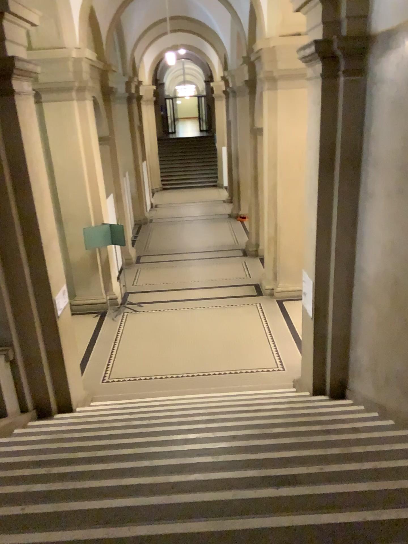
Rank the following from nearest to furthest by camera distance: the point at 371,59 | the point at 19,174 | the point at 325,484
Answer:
the point at 325,484 → the point at 371,59 → the point at 19,174

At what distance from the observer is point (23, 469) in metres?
3.09

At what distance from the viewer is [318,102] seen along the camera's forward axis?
437 centimetres

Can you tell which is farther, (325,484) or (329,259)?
(329,259)

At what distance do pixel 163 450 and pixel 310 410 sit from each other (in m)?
1.66

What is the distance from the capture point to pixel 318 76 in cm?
430

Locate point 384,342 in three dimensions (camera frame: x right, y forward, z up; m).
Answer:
(1.51, 3.75, -0.63)

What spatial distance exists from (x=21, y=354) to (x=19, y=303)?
551 millimetres

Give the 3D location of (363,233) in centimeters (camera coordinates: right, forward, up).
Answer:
(151, 423, 30)

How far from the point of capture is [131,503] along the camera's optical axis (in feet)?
7.62

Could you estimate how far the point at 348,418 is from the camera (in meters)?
3.87

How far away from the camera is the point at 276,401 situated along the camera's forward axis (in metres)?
4.80

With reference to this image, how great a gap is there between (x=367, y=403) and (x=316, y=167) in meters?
2.34

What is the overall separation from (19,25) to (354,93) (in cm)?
324

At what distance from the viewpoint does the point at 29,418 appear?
15.8ft

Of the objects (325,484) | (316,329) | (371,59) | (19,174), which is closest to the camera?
(325,484)

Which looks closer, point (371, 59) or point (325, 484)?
point (325, 484)

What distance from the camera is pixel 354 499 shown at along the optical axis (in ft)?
7.52

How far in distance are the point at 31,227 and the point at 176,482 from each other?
3.11m

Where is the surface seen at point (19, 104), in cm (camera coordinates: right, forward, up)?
(-199, 486, 175)

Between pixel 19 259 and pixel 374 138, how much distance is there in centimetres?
359

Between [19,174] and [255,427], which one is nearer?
[255,427]

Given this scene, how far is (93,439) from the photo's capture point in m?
3.75
